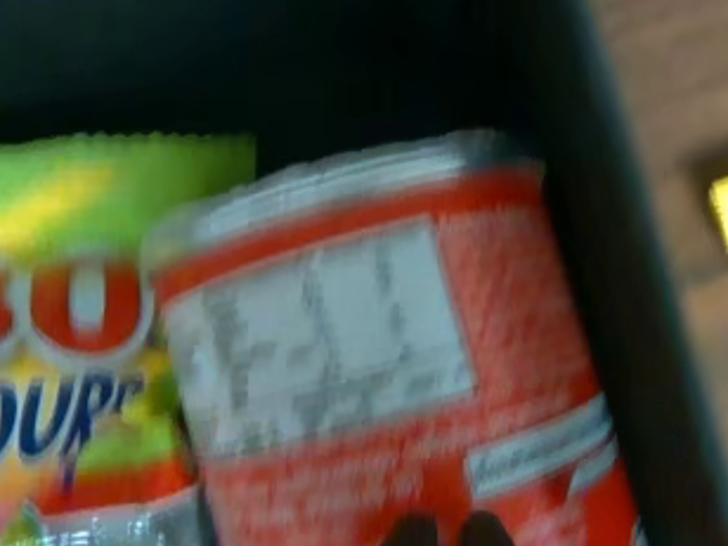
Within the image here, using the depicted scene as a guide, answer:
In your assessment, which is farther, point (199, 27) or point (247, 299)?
point (199, 27)

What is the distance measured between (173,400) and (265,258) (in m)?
0.049

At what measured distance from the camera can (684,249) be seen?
0.563 feet

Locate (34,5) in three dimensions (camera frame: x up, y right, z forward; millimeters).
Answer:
(39, -48, 117)

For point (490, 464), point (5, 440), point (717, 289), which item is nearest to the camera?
point (490, 464)

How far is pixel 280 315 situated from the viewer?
102mm

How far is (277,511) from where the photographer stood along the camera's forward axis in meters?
0.106

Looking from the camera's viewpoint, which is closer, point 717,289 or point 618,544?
point 618,544

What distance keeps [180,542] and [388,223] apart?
0.265 feet

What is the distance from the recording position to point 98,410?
0.135 metres

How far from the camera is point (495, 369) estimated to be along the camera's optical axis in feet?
0.319

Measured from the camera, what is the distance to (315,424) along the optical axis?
0.335 feet

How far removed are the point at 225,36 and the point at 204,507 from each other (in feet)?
0.282

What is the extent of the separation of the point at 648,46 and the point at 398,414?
124 mm

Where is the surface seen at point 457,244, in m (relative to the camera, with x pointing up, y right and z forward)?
(0.004, 0.012, 0.098)

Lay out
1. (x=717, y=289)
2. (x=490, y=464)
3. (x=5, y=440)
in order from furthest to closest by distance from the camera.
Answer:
(x=717, y=289), (x=5, y=440), (x=490, y=464)

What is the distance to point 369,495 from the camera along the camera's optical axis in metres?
0.100

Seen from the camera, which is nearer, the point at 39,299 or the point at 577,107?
the point at 577,107

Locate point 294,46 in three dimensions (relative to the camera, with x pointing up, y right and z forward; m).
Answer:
(0.044, -0.013, 0.151)

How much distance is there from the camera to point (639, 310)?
97mm

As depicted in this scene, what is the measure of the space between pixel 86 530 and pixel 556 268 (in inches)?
3.64

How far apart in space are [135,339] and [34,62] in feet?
0.159

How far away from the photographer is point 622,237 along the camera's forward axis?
0.315ft
